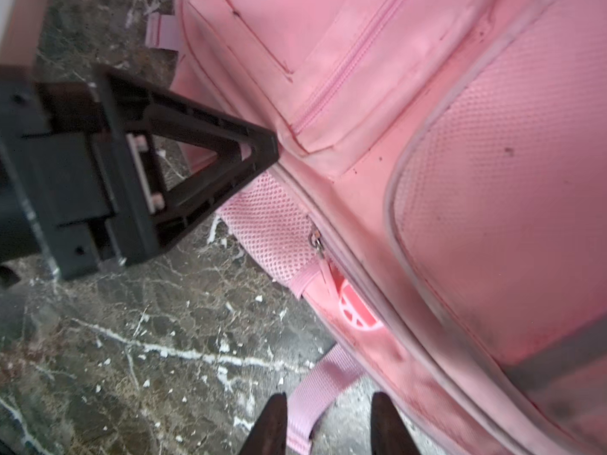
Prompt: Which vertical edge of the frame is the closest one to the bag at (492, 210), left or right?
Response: right

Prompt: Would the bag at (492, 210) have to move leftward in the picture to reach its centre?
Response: yes

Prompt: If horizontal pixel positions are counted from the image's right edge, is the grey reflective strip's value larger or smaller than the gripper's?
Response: smaller

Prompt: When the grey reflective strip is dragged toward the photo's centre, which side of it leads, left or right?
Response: left

